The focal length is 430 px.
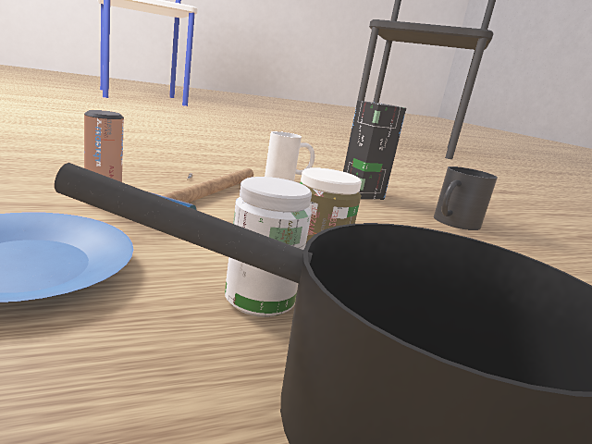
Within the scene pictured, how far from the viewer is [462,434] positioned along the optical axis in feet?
0.634

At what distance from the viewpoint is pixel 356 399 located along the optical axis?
8.52 inches

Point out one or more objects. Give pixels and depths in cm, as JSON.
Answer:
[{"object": "mug", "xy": [286, 155], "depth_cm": 88.9}, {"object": "box", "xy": [374, 146], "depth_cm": 86.1}, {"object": "can", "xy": [104, 142], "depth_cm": 57.8}, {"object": "jar", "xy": [278, 221], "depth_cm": 37.1}]

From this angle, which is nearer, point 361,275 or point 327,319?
point 327,319

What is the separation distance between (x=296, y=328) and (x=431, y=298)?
0.538 ft

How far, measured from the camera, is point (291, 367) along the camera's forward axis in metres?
0.273

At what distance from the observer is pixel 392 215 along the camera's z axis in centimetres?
81.5

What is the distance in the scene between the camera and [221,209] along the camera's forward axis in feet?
2.262

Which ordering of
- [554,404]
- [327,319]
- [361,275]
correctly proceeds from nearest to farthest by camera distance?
[554,404]
[327,319]
[361,275]

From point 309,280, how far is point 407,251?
154mm

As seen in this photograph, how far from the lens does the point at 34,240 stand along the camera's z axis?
0.465 m

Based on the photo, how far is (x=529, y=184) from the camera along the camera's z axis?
140.6 centimetres

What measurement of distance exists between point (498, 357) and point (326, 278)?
154 mm

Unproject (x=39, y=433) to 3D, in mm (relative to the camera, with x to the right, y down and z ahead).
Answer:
(-153, 126, 244)

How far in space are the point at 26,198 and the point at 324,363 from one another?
55.5 cm

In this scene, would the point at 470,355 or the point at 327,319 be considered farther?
the point at 470,355

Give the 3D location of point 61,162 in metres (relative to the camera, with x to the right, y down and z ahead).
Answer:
(-0.457, -0.116, 0.801)

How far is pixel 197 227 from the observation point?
268 millimetres
